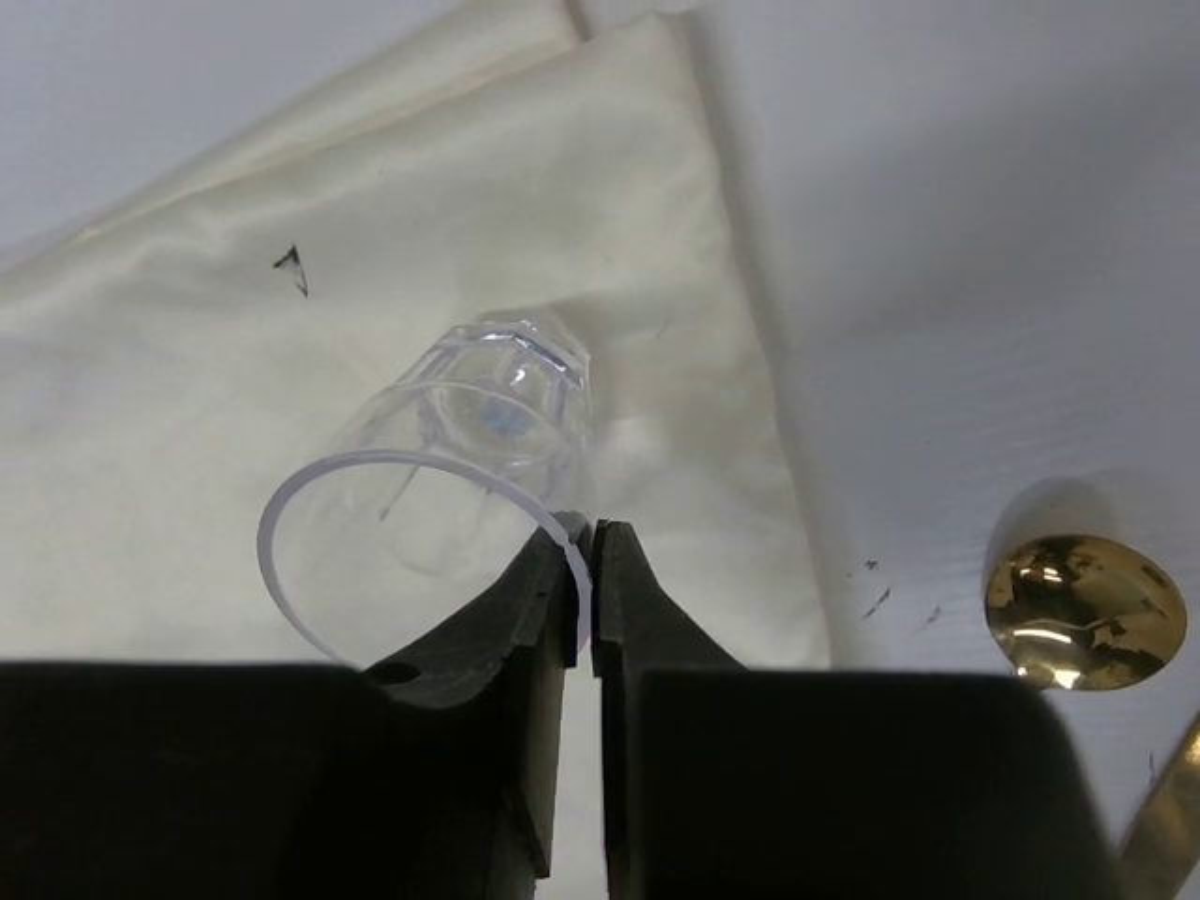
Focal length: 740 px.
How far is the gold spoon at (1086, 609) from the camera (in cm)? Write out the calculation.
Physical size ≈ 3.6 cm
Edges: (1086, 537), (1086, 689)
Size in pixels = 689 - 537 = 152 px
Depth = focal length · physical size / size in pixels = 740 · 3.6 / 152 = 17.5 cm
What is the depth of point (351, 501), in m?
0.183
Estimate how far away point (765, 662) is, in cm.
19.9
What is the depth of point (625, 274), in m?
0.180
